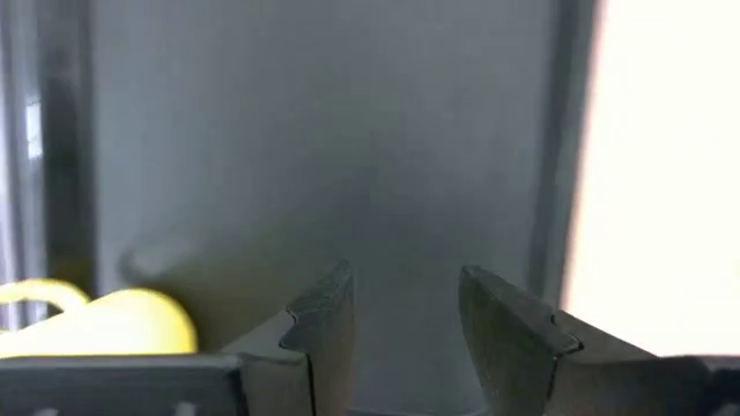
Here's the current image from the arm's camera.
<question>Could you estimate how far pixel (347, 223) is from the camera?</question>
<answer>Estimated at 27.5 cm.</answer>
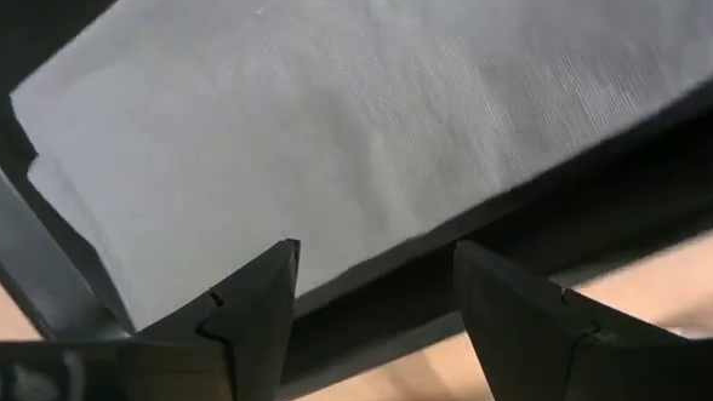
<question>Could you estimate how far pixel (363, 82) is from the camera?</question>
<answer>Estimated at 13.1 cm.</answer>
